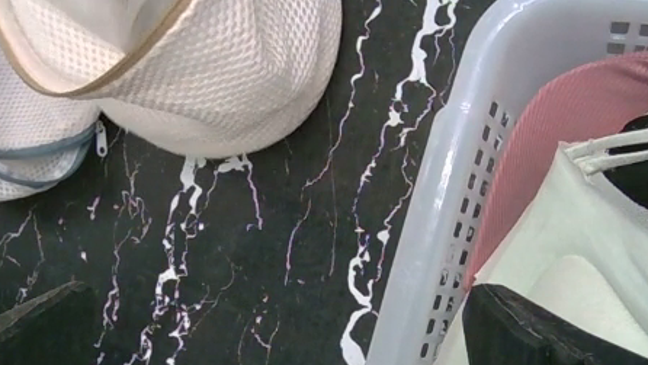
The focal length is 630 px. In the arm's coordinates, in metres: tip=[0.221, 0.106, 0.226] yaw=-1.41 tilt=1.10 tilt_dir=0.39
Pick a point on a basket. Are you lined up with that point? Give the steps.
Basket: at (576, 18)
Going straight down, the gripper lands at: (399, 307)
Gap right in the picture ≈ 0.072 m
Gap up in the picture ≈ 0.109 m
Picture right, in the arm's axes = (cos(yaw), sin(yaw)) = (cos(-1.41), sin(-1.41)) = (0.160, -0.987)
Picture up, in the arm's axes = (-sin(yaw), cos(yaw)) = (0.987, 0.160)
Move = gap right × picture right + gap up × picture up = 0.072 × (0.160, -0.987) + 0.109 × (0.987, 0.160) = (0.119, -0.054) m
Target = tip + move = (0.221, 0.106) + (0.119, -0.054) = (0.340, 0.052) m
Distance to move = √(0.119² + (-0.054)²) = 0.131 m
Lined up (within 0.02 m)? 0.131 ≥ 0.02, so no
